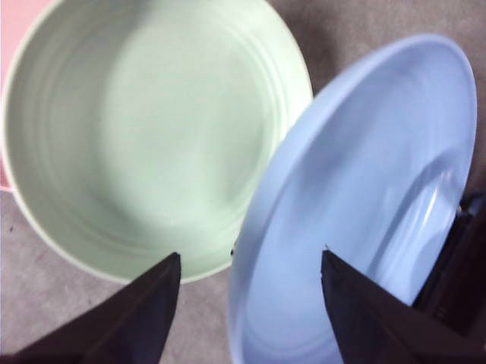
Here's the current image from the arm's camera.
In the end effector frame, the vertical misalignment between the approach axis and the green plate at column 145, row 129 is 22 mm up.
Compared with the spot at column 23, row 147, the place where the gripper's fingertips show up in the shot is lower.
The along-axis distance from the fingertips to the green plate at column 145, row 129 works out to 121 mm.
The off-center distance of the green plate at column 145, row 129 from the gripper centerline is 70 mm to the left.
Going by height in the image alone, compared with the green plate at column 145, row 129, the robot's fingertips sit lower.
